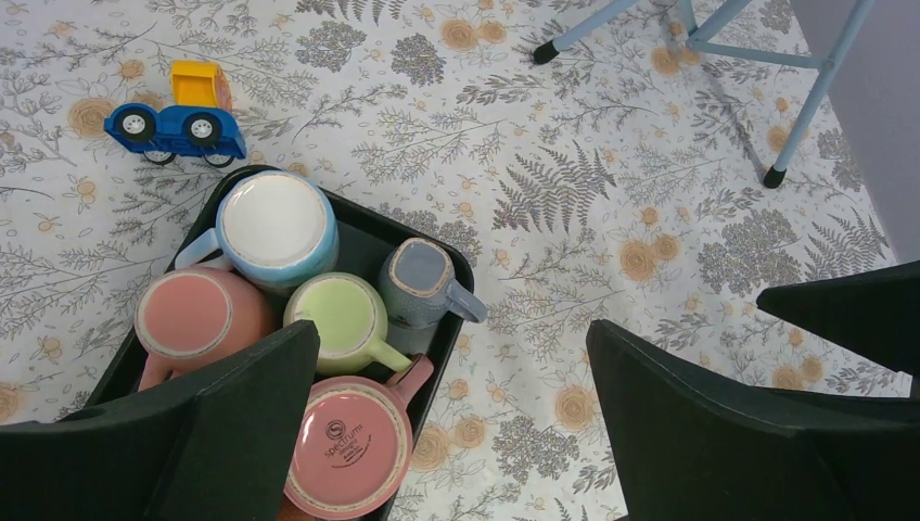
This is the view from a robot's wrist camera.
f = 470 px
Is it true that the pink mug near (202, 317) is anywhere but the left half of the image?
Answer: no
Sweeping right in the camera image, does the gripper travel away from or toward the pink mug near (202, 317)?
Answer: away from
